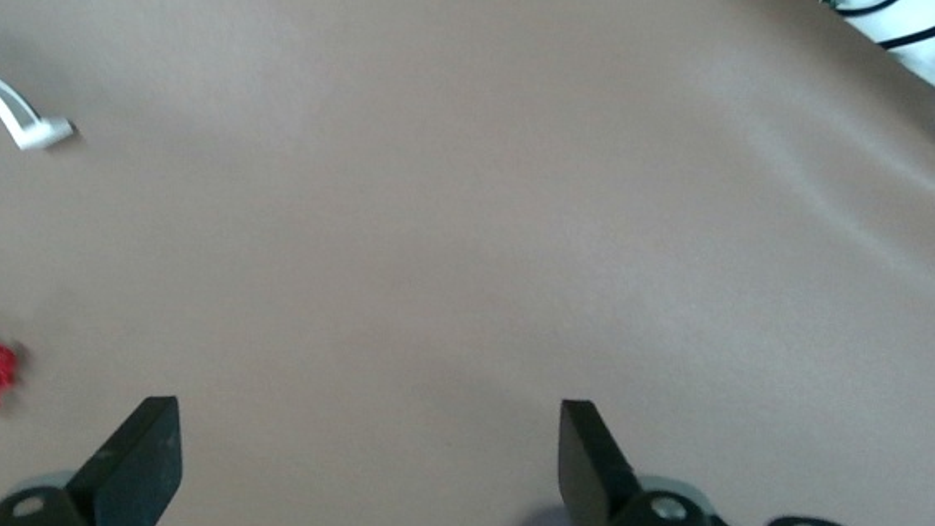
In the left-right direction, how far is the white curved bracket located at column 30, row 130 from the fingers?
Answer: Approximately 23.1 cm left.
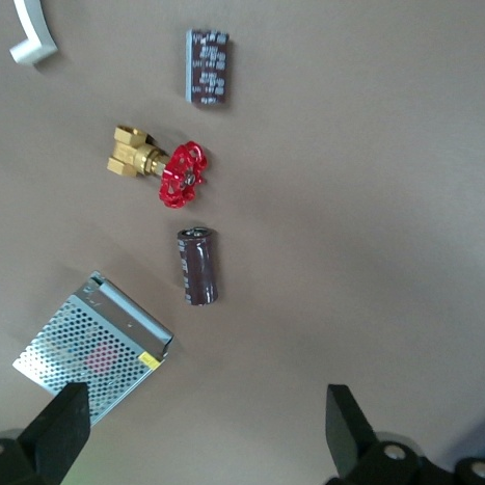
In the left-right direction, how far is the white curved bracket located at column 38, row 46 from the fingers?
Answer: Approximately 12.8 cm left.
